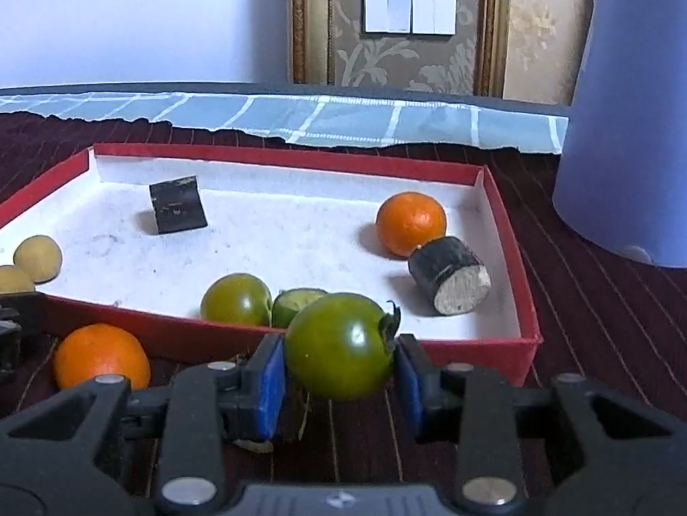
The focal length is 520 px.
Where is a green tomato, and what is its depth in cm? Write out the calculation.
Position in the image: (341, 345)
Edges: (331, 400), (348, 292)
Size in the image = √((348 − 331)² + (400 − 292)²) = 109 px
Actual size ≈ 2.9 cm
Depth = focal length × actual size ÷ size in the image = 520 × 2.9 ÷ 109 = 13.8 cm
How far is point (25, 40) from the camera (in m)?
0.904
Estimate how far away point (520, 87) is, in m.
1.012
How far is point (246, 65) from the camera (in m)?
0.984
